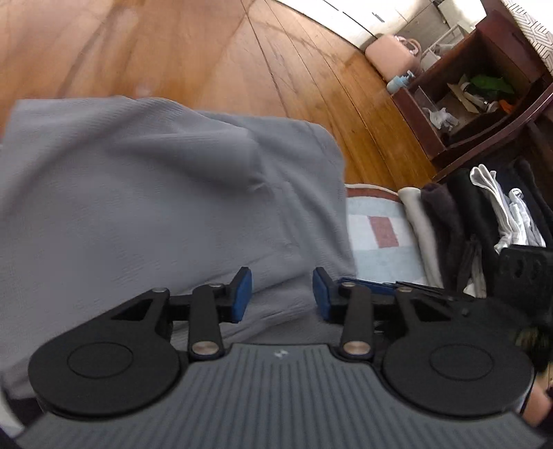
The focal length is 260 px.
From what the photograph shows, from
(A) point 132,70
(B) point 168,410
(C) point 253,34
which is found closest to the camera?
(B) point 168,410

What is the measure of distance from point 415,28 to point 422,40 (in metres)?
0.087

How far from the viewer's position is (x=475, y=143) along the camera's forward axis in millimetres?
765

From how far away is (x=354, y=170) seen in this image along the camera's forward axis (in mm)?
460

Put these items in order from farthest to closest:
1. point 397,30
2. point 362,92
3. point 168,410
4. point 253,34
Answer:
point 397,30
point 362,92
point 253,34
point 168,410

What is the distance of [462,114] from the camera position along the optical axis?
88.5 centimetres

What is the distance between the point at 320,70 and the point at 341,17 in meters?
0.729

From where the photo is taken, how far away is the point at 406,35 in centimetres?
105.1

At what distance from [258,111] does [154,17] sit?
32.4 cm

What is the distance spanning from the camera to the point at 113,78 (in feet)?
0.811

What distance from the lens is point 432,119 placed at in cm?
91.3

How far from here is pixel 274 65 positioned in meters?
0.490

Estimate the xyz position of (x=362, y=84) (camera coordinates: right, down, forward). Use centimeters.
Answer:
(29.8, -48.5, 79.8)

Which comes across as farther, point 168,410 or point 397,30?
point 397,30

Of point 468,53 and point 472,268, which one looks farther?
point 468,53

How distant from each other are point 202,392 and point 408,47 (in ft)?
4.955

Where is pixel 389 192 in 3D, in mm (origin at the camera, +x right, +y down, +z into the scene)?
(229, -59, 499)

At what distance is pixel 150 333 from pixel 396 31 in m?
1.644

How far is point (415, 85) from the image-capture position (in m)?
0.915

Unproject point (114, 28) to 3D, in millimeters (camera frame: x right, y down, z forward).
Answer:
(-283, -330, 281)

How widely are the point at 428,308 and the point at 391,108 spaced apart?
100.1 cm

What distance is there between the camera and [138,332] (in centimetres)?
6.2

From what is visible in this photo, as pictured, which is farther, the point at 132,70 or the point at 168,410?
the point at 132,70
